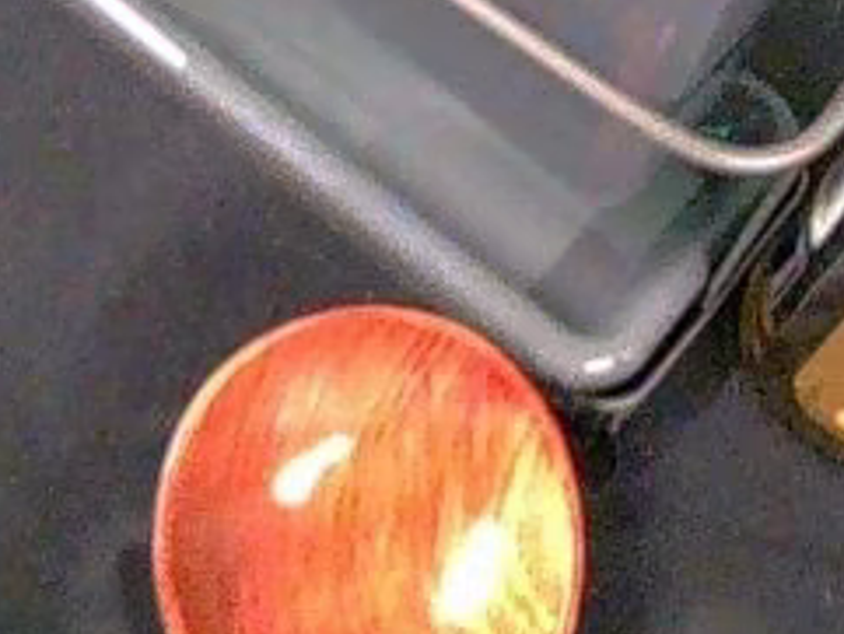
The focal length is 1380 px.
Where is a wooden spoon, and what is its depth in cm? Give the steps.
Pixel: (372, 537)
Edges: (159, 625), (579, 625)
Size in the image = 579 − 159 = 420 px
True size ≈ 5.7 cm
Distance = focal length × true size ÷ size in the image = 1380 × 5.7 ÷ 420 = 18.7 cm
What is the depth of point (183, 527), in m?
0.195
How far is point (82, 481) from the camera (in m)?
0.216
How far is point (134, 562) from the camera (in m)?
0.212
